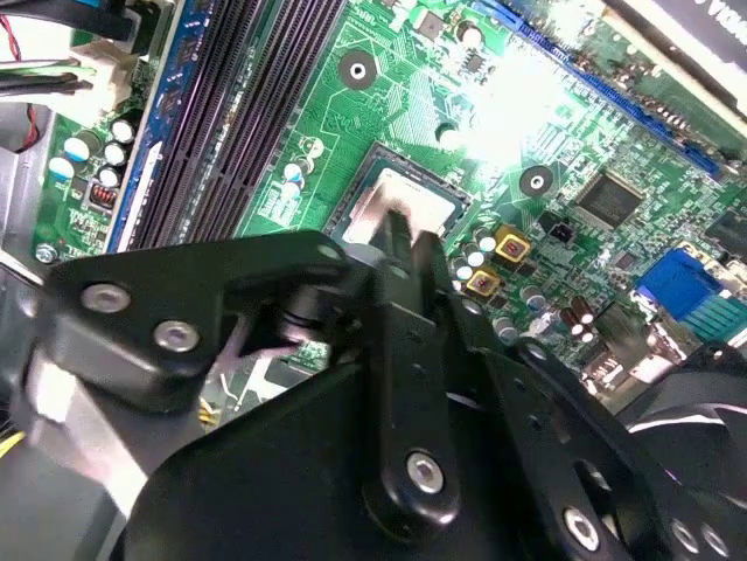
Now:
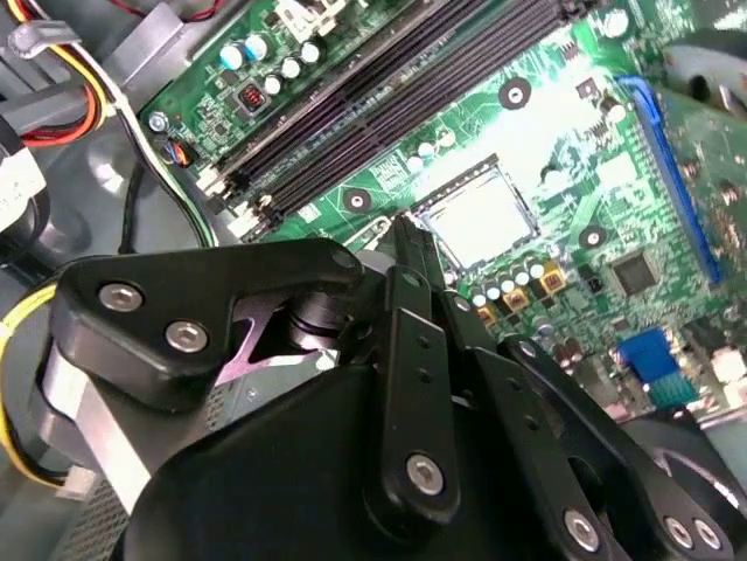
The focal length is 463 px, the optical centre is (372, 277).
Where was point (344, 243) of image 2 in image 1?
hidden
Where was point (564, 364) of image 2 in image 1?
[576, 330]
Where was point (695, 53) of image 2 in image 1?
out of view
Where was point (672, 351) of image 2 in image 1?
[706, 267]
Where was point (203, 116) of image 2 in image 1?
[81, 230]
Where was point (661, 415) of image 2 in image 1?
[697, 362]
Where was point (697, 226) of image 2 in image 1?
[647, 119]
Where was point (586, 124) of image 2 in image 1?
[455, 64]
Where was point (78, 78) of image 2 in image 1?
out of view
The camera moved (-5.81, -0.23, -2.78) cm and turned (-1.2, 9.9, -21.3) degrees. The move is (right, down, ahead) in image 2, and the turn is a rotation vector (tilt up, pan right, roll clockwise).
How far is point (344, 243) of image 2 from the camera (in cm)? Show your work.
Match in image 1: hidden, so can't triangulate
Depth ~ 21.0 cm
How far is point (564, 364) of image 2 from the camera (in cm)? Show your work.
Match in image 1: (576, 330)
Lens distortion: small
With the camera's turn undone = (576, 330) rotated by (1.2, -9.9, 21.3) degrees = (459, 370)
Parallax in x = 459 - 564 = -105 px
Pixels from centre = 459 - 372 = 87 px
Depth = (focal length * move right - pixels from centre * move ahead) / parallax = (463 * (-5.81) - 87 * (-2.78)) / (-105) = (-2690.03 - (-241.86)) / (-105) = -2448.17 / (-105) = 23.3 cm
